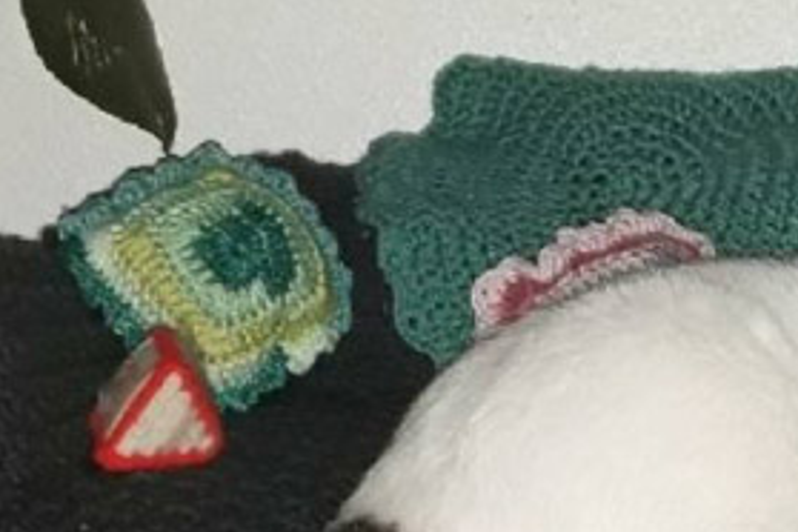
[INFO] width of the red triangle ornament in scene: 0.06 m
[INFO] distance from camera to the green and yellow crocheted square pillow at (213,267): 1.28 m
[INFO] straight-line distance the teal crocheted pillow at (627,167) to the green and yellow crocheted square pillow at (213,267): 0.20 m
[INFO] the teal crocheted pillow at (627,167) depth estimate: 1.33 m
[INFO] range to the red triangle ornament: 1.23 m
